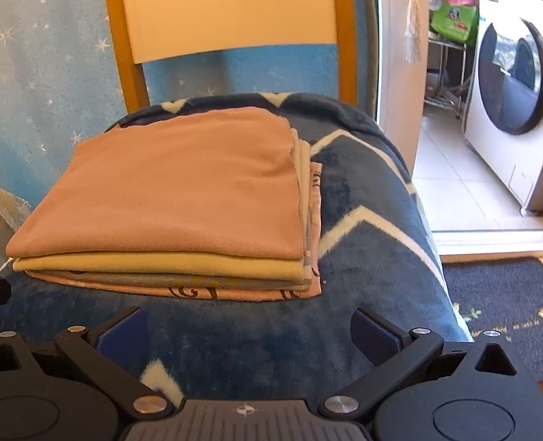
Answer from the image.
Q1. Next: pixel (258, 360) or pixel (213, 217), which is closer to the camera?
A1. Pixel (258, 360) is nearer.

Q2. How long would a straight line from pixel (258, 360) to pixel (213, 217) be?
A2. roughly 3.9 inches

Q3. What's the z-distance of pixel (176, 308) from the camera?
A3. Estimated at 8.4 inches.

Q4. Give me the depth of pixel (97, 116).
A4. That's 21.6 inches.

Q5. Not the pixel distance, the real one: how far is pixel (381, 267) from pixel (227, 102)?
A5. Somewhere around 12.8 inches.

